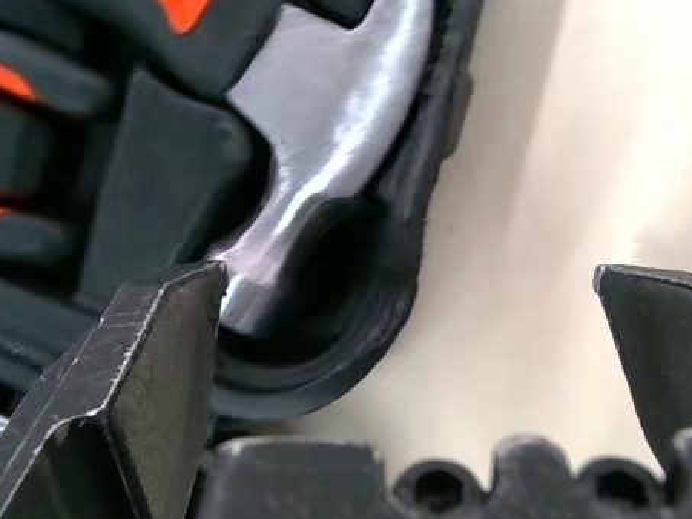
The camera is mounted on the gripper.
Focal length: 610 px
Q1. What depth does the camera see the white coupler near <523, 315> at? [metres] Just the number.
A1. not visible

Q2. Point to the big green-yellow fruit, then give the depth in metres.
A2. not in the image

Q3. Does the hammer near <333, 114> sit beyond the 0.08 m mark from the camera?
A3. yep

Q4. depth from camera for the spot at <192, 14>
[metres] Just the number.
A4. 0.126

